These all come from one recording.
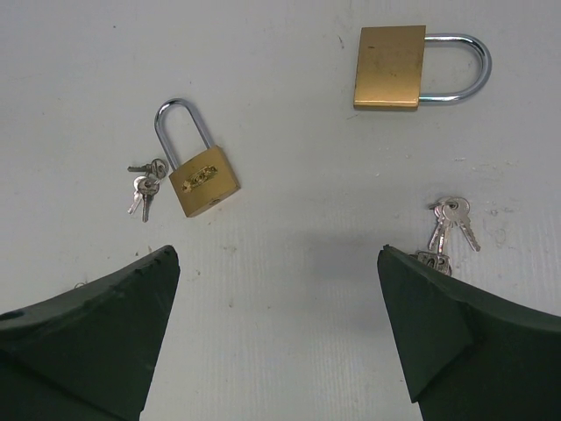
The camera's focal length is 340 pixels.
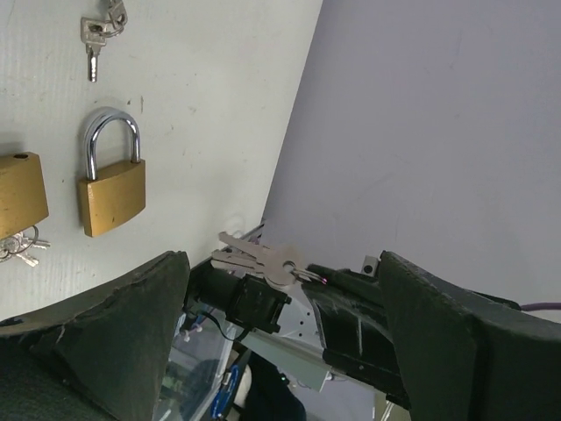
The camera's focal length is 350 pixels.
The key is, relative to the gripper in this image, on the left.
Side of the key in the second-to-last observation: right.
